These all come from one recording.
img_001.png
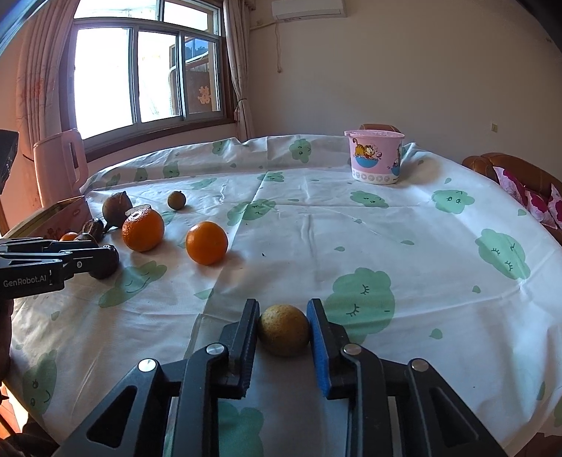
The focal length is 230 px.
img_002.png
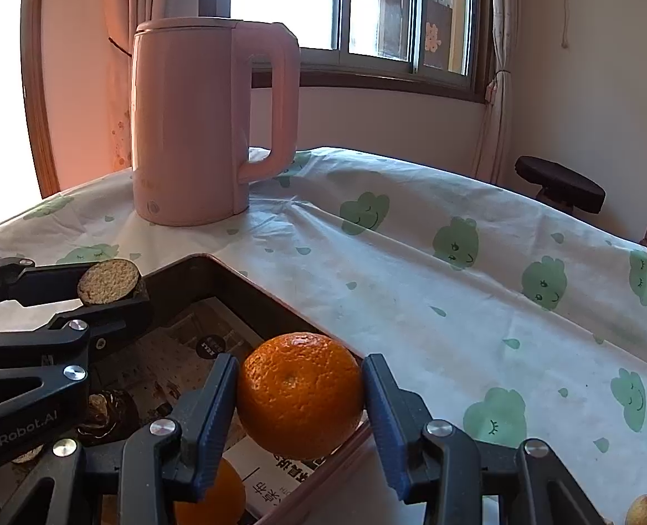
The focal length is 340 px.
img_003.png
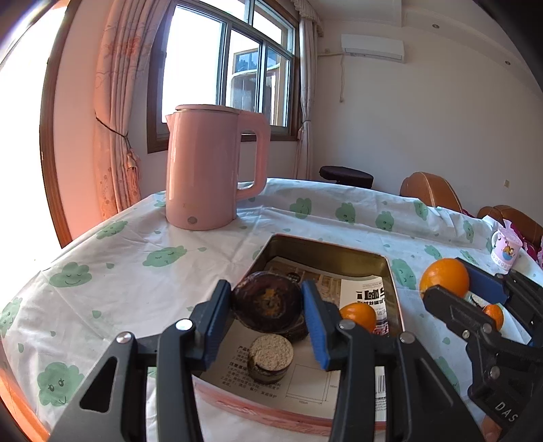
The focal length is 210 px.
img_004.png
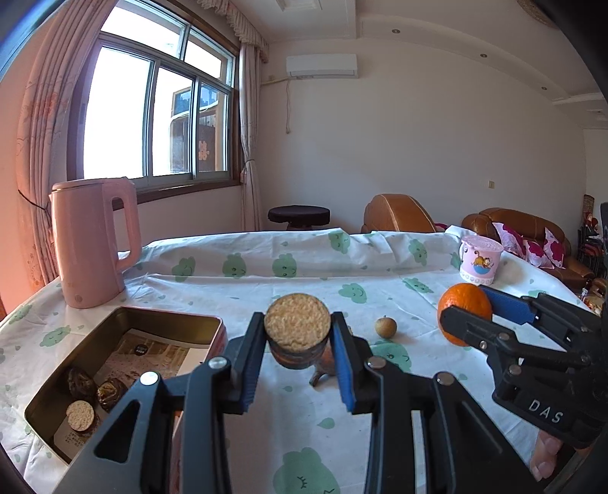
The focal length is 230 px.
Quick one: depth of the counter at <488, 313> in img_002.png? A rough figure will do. 10in
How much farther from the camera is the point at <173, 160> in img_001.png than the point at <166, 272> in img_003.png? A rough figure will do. 9in
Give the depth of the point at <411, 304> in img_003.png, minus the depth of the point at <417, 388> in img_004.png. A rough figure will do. 5in
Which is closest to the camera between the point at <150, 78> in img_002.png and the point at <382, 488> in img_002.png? The point at <382, 488> in img_002.png
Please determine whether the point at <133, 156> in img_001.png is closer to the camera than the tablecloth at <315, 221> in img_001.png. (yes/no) No
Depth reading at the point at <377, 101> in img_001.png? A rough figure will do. 77in
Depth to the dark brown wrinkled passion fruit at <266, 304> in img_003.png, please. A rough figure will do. 4in
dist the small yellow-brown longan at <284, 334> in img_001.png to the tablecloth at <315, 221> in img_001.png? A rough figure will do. 6in
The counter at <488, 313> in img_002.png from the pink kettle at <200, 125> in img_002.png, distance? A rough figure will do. 12in
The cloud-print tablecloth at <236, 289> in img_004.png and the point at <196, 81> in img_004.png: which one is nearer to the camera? The cloud-print tablecloth at <236, 289> in img_004.png
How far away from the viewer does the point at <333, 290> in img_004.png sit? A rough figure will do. 15in
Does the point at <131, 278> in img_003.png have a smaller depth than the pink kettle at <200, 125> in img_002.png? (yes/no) Yes
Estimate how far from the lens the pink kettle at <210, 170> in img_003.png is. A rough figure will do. 13in
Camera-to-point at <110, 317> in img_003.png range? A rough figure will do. 6in
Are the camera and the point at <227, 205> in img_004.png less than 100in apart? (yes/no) Yes
